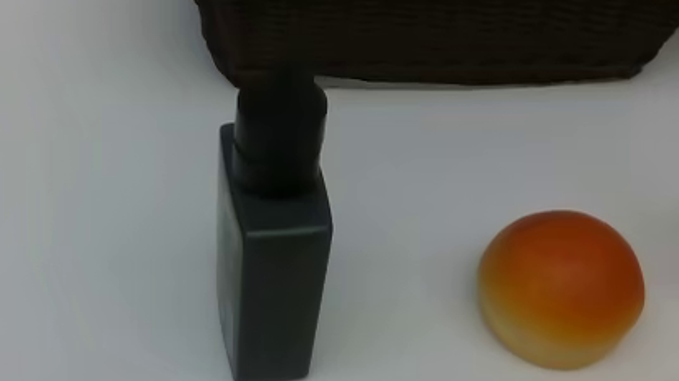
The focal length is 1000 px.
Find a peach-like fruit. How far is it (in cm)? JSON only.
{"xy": [562, 286], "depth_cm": 41.0}
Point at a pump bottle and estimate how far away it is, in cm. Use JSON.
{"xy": [275, 246], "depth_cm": 34.2}
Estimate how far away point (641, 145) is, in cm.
54.3
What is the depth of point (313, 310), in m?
0.38
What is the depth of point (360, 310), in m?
0.46
